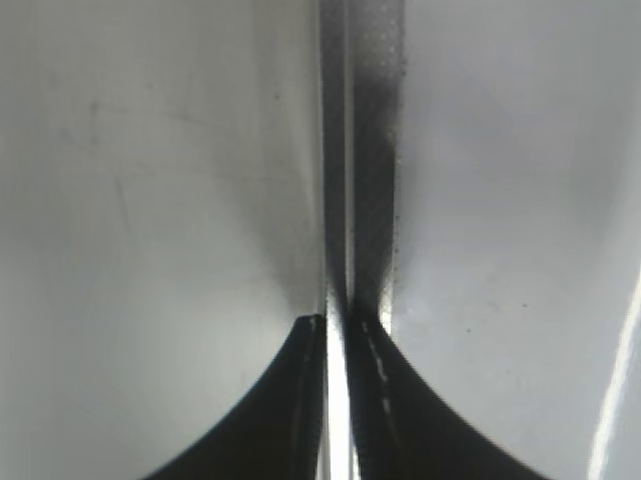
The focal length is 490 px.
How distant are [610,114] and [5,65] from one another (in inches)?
5.02

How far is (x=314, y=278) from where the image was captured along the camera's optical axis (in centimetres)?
12.3

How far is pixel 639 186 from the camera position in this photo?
0.11 m

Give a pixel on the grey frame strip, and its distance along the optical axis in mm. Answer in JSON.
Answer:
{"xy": [376, 150], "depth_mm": 110}

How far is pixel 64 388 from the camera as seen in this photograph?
0.13 m

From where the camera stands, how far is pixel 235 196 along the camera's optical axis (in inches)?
4.51

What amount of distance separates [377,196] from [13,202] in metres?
0.08

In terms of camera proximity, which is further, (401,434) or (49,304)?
(49,304)

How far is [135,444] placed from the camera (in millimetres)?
138

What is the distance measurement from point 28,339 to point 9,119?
56mm

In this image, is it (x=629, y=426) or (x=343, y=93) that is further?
(x=629, y=426)

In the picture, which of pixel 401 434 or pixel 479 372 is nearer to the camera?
pixel 401 434

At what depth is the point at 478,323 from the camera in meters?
0.13

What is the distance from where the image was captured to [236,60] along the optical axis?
0.10 metres

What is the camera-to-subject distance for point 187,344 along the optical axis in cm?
13.1

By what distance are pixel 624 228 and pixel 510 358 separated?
0.04 metres

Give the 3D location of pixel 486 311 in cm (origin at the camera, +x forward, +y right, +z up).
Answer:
(12.6, 4.2, -2.2)

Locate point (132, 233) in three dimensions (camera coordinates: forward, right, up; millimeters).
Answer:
(117, -44, -2)
